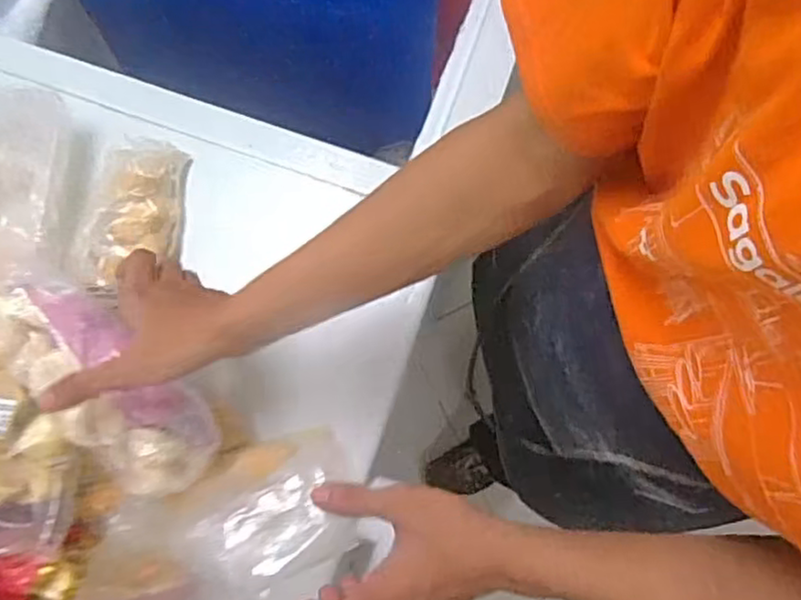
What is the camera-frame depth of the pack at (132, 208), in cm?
65.3
